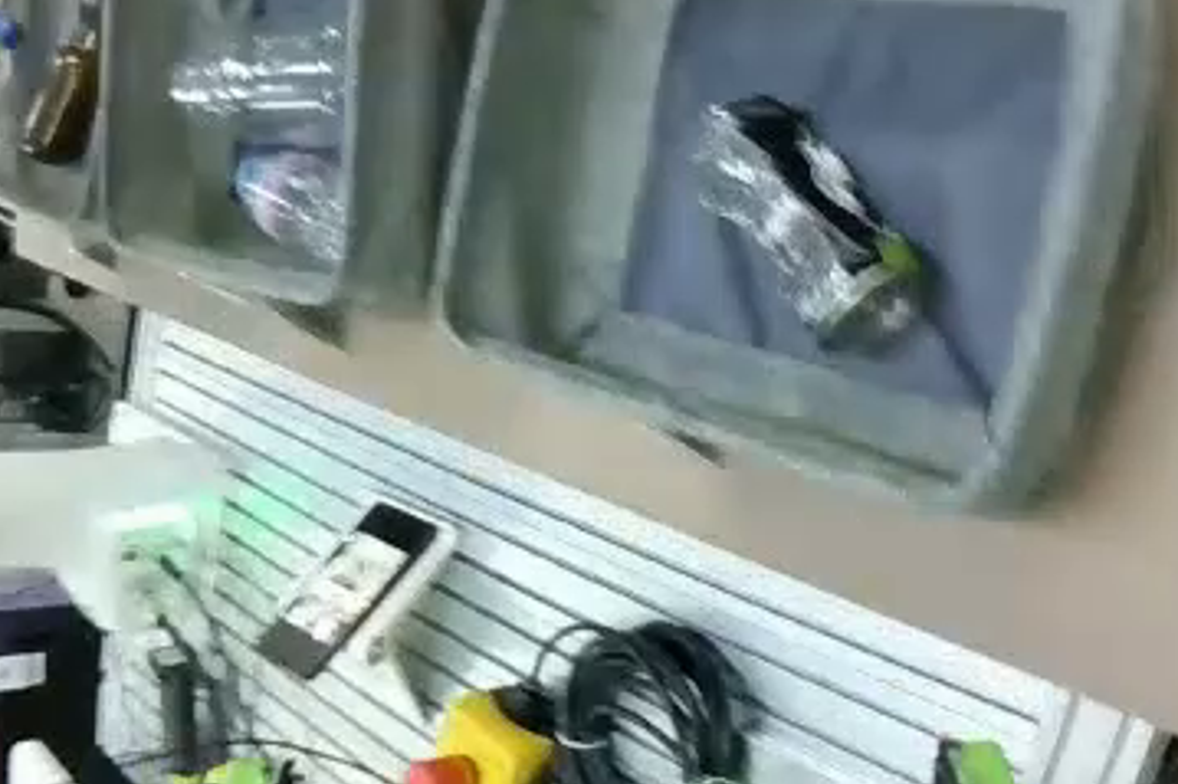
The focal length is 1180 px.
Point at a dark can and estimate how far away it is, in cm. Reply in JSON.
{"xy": [808, 221], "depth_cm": 45.6}
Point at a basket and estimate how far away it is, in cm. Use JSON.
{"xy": [533, 123], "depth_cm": 55.3}
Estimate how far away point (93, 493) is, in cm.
105.6
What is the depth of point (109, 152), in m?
0.760
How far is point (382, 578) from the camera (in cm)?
84.6
